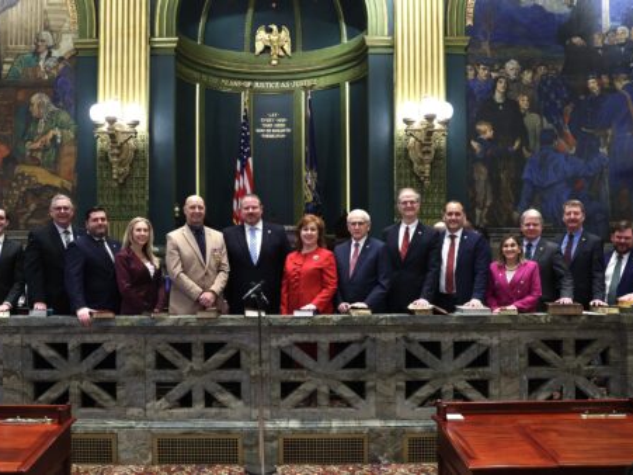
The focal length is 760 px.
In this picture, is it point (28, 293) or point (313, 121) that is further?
point (313, 121)

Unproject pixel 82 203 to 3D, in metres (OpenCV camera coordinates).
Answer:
(-3.12, -0.46, 9.97)

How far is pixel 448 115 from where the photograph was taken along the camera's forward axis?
983 cm

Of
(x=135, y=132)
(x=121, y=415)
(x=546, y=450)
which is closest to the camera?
(x=546, y=450)

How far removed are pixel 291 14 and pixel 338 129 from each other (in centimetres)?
194

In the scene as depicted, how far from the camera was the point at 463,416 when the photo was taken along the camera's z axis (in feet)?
12.0

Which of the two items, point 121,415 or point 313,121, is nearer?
point 121,415

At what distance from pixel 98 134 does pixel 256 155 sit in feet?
8.18

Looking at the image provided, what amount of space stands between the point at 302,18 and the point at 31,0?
3864 mm

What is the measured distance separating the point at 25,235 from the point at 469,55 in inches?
254

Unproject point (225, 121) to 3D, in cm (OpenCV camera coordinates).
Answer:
(-136, -172, 1120)

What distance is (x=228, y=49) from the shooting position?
1121 centimetres

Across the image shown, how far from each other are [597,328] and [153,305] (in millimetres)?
3205

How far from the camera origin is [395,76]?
10044mm

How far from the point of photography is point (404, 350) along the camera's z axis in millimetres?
5335

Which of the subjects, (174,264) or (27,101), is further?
(27,101)

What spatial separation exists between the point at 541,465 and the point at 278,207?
340 inches

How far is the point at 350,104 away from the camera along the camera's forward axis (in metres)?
11.0

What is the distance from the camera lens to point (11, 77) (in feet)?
33.3

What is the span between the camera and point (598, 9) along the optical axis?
1055 cm

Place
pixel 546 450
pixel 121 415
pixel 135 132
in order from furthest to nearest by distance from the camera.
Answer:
1. pixel 135 132
2. pixel 121 415
3. pixel 546 450

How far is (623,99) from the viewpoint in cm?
1059

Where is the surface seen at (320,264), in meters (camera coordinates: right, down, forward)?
(0.03, 0.20, 5.58)
